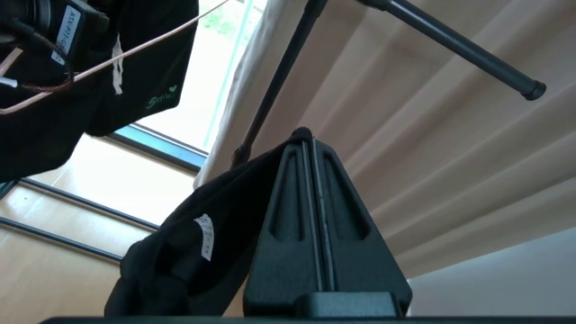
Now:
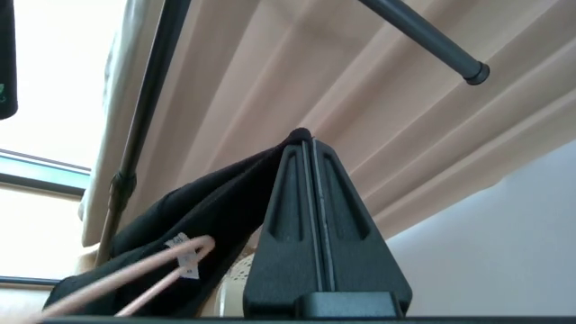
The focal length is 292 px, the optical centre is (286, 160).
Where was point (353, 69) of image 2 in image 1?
[434, 84]
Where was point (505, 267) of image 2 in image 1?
out of view
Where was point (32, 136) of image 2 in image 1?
[170, 122]
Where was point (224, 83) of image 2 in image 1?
[321, 90]
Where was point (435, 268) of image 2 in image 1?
[514, 299]
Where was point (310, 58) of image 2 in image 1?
[394, 72]
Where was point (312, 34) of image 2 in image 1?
[398, 53]
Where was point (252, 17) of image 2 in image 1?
[349, 39]
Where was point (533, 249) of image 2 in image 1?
out of view
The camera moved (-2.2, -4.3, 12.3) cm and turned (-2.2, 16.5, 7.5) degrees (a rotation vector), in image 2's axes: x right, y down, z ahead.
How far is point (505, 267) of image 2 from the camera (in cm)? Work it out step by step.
Same point in image 1: out of view, so can't triangulate
Depth by eye ≈ 83.7 cm
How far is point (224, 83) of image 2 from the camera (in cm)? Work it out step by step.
Same point in image 1: (321, 90)
Lens distortion: small
With the camera's turn undone = (321, 90) rotated by (2.2, -16.5, -7.5) degrees = (226, 79)
Shift in y = 79 - 83 = -4 px, too small to triangulate
Depth by eye ≈ 55.5 cm
